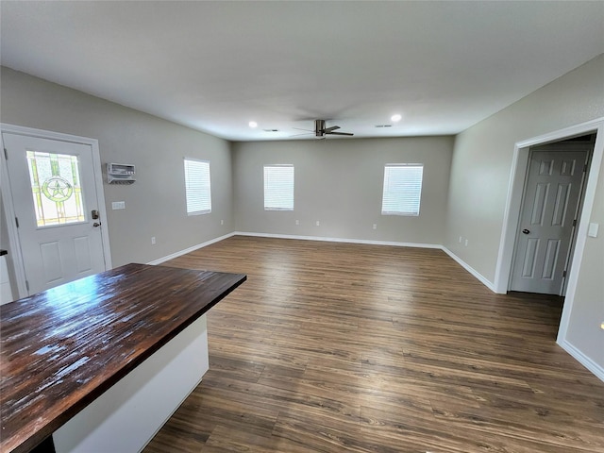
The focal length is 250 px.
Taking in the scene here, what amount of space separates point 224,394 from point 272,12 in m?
2.65

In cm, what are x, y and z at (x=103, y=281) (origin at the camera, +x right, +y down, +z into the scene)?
(-131, 37, 167)

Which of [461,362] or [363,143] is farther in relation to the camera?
[363,143]

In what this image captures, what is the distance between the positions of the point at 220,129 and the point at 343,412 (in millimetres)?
5258

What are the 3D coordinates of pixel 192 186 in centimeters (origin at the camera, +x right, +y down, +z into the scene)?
(-239, -87, 549)

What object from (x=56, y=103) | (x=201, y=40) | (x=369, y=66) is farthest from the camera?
(x=56, y=103)

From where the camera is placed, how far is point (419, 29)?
72.6 inches

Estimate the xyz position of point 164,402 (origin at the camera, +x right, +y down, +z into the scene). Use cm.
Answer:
(-82, 106, 152)

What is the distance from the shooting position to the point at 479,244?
13.6ft

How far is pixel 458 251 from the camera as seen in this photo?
503 cm

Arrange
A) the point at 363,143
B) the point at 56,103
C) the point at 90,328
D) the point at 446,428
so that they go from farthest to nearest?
the point at 363,143
the point at 56,103
the point at 446,428
the point at 90,328

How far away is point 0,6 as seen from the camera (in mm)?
1624

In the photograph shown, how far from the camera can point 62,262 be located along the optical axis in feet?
10.4

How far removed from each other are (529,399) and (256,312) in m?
2.44

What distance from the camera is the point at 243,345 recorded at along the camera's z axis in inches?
92.0

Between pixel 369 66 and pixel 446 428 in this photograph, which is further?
pixel 369 66

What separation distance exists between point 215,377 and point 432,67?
333 centimetres

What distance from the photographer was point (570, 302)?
2316 mm

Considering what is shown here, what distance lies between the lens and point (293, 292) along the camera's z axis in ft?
11.5

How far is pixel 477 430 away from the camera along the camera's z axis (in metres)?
1.55

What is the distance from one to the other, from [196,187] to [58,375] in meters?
5.22

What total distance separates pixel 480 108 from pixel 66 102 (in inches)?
214
